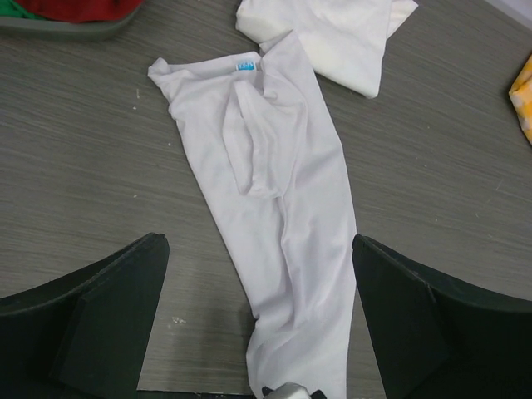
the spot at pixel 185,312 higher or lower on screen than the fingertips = lower
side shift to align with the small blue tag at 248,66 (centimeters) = 1.7 to the left
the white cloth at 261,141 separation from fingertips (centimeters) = 27.4
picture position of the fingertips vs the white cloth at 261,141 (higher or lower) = lower
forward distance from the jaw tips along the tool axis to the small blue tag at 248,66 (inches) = 12.1
